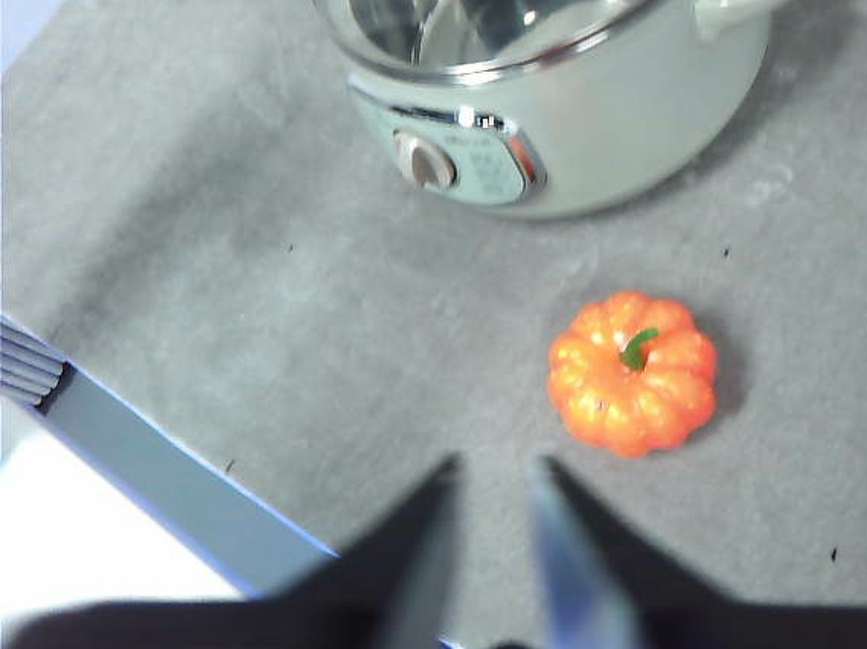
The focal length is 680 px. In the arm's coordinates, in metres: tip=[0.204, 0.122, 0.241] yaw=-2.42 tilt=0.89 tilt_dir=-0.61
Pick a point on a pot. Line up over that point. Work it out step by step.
Pot: at (610, 110)
Going straight down, the gripper lands at: (632, 607)
Error right in the picture ~ 0.019 m, ignoring height (the point only appears left of the landing spot because of the viewpoint)
Error up in the picture ~ 0.212 m
Picture right, in the arm's axes = (cos(yaw), sin(yaw)) = (cos(-2.42), sin(-2.42)) = (-0.751, -0.661)
Picture up, in the arm's axes = (-sin(yaw), cos(yaw)) = (0.661, -0.751)
Move = error right * picture right + error up * picture up = 0.019 * (-0.751, -0.661) + 0.212 * (0.661, -0.751) = (0.126, -0.172) m
New position = tip + move = (0.204, 0.122) + (0.126, -0.172) = (0.330, -0.050) m
Length of the move = sqrt(0.126**2 + (-0.172)**2) = 0.213 m
Lined up to begin with (within 0.02 m)? 0.213 >= 0.02, so no
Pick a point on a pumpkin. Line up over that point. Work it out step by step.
Pumpkin: at (633, 372)
Going straight down, the gripper lands at: (632, 607)
Error right in the picture ~ 0.015 m
Error up in the picture ~ 0.097 m
Picture right, in the arm's axes = (cos(yaw), sin(yaw)) = (cos(-2.42), sin(-2.42)) = (-0.751, -0.661)
Picture up, in the arm's axes = (-sin(yaw), cos(yaw)) = (0.661, -0.751)
Move = error right * picture right + error up * picture up = 0.015 * (-0.751, -0.661) + 0.097 * (0.661, -0.751) = (0.053, -0.083) m
New position = tip + move = (0.204, 0.122) + (0.053, -0.083) = (0.257, 0.039) m
Length of the move = sqrt(0.053**2 + (-0.083)**2) = 0.098 m
Lined up to begin with (within 0.02 m)? 0.098 >= 0.02, so no
